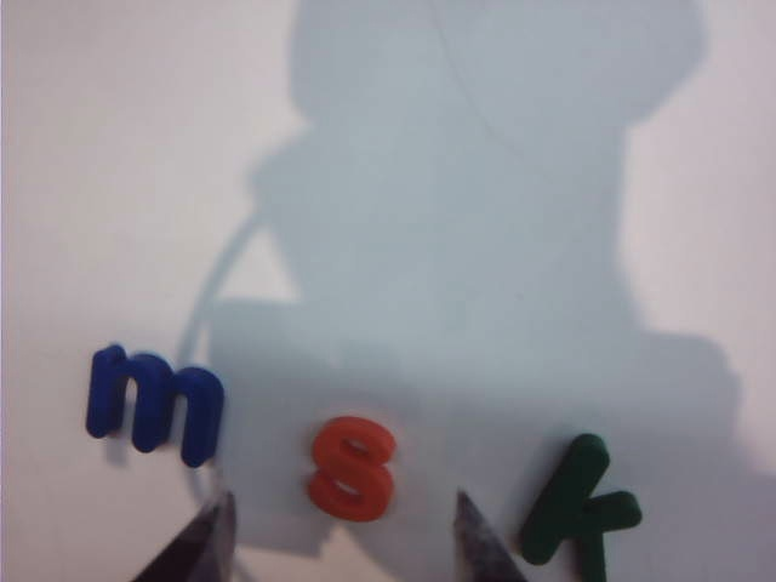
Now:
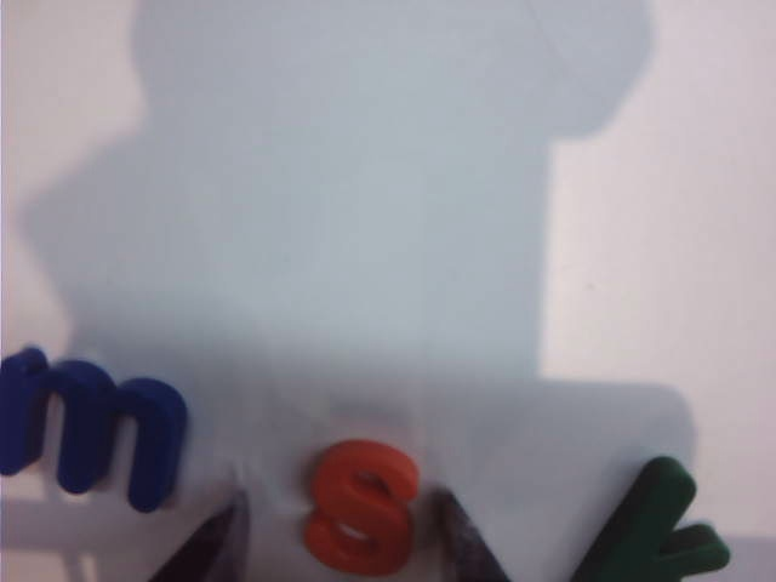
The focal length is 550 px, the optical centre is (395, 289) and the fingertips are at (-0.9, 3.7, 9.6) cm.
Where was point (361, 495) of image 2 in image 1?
[350, 458]
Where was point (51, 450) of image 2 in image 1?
[128, 421]
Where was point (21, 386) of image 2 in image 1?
[106, 372]
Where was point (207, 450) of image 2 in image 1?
[241, 423]
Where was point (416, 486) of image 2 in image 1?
[392, 452]
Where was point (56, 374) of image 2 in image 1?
[131, 363]
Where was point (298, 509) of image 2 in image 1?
[305, 470]
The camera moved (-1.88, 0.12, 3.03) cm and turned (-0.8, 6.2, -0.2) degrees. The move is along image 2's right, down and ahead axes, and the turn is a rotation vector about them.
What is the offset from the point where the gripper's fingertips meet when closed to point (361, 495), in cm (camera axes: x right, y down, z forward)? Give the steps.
Same point in image 1: (350, 458)
Lens distortion: small
With the camera's turn undone = (350, 458) rotated by (0.8, -6.2, 0.2) degrees = (289, 452)
Shift in x = 289 − 361 = -72 px
Pixels from centre = 289 − 395 = -106 px
Depth = (focal length × move right − pixels from centre × move ahead) / shift = (550 × (-1.88) − (-106) × 3.03) / (-72) = (-1034 − (-321.18)) / (-72) = -712.82 / (-72) = 9.9 cm
Right of the camera = (x − centre x) × depth / focal length = (361 − 395) × 9.9 / 550 = -0.6 cm
Down from the camera = (y − centre y) × depth / focal length = (495 − 289) × 9.9 / 550 = 3.7 cm
Offset = (right, down, depth) − fingertips = (-0.6, 3.7, 9.9) − (-0.9, 3.7, 9.6) = (0.3, 0.0, 0.3) cm
If I closed now, would that point be between the fingertips? yes
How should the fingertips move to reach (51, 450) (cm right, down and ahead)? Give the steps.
Same point in image 1: (128, 421)
Lens distortion: small
With the camera's turn undone = (128, 421) rotated by (0.8, -6.2, 0.2) degrees = (51, 420)
Shift in y = 420 − 450 = -30 px
Pixels from centre = 420 − 289 = 131 px
Depth = (focal length × move down − pixels from centre × move ahead) / shift = (550 × 0.12 − 131 × 3.03) / (-30) = (66 − 396.93) / (-30) = -330.93 / (-30) = 11.0 cm
Right of the camera = (x − centre x) × depth / focal length = (51 − 395) × 11.0 / 550 = -6.9 cm
Down from the camera = (y − centre y) × depth / focal length = (450 − 289) × 11.0 / 550 = 3.2 cm
Offset = (right, down, depth) − fingertips = (-6.9, 3.2, 11.0) − (-0.9, 3.7, 9.6) = (-6.0, -0.5, 1.4) cm
If I closed now, would that point be between the fingertips? no
